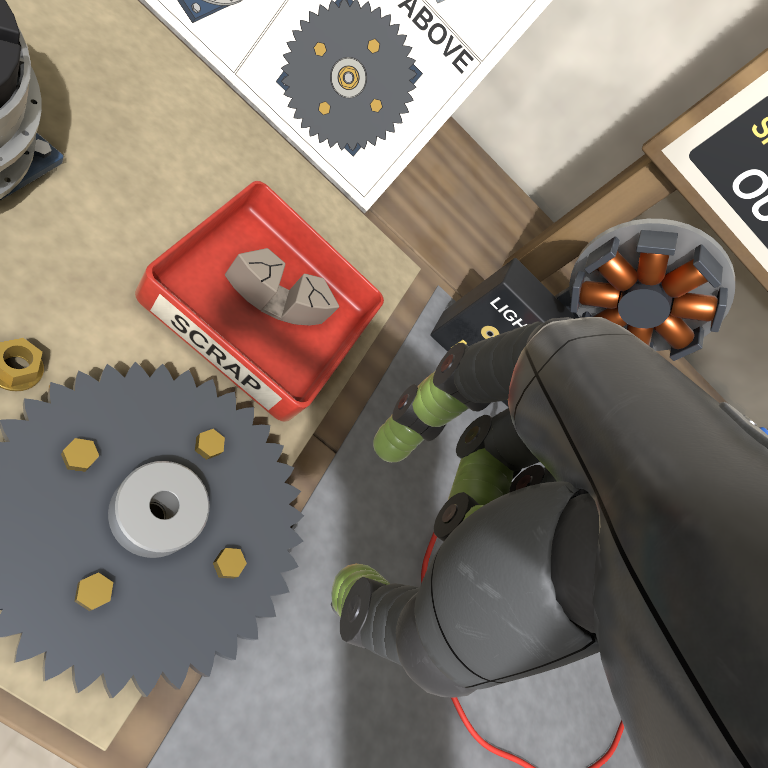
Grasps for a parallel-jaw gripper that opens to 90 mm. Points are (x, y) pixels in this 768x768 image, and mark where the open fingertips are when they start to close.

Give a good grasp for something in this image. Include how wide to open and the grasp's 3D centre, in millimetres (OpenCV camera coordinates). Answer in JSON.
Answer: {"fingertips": [[110, 459], [201, 563]], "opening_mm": 65, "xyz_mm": [-107, 60, 284]}

